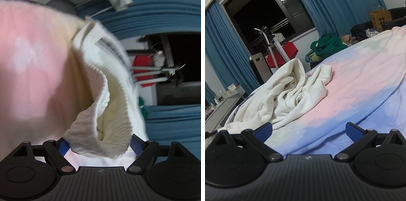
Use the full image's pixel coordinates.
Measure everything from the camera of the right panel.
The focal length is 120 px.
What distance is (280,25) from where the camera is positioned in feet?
5.102

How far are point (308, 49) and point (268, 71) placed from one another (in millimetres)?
765

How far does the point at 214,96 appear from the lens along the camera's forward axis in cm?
150.1

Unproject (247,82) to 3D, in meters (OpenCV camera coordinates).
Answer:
(-1.016, -0.304, 1.802)

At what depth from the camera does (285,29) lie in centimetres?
159.7

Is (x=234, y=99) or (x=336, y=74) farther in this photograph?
(x=234, y=99)

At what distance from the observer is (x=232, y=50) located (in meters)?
1.521

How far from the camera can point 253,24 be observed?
1522mm

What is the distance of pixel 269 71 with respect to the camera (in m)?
1.239

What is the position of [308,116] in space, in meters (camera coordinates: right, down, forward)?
(0.007, 0.046, 0.324)

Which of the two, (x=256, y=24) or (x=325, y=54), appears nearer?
(x=325, y=54)

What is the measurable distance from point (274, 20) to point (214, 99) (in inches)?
64.72

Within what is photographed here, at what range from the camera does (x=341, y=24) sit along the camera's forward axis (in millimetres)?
1315

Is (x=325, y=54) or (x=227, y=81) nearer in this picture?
(x=325, y=54)

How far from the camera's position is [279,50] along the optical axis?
107.2 centimetres

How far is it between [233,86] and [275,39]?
1.264 metres

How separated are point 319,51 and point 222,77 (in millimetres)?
1820

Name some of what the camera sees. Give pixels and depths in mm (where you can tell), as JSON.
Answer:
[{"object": "white garment", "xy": [282, 94]}, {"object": "brown paper bag", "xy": [380, 18], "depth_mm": 994}, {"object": "dark window", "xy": [263, 20]}]
